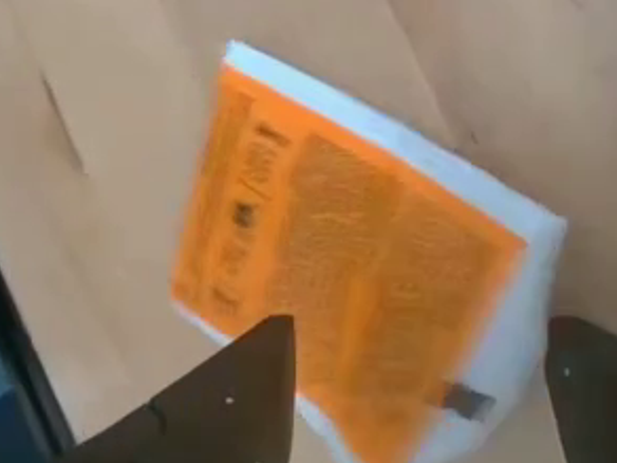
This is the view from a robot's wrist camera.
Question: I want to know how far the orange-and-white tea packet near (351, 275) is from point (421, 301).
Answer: 15 millimeters

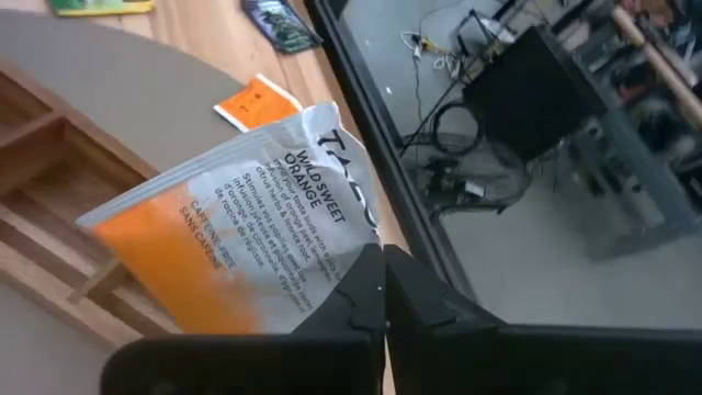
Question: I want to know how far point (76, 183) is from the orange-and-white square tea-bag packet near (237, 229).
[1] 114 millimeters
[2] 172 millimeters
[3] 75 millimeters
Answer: [2]

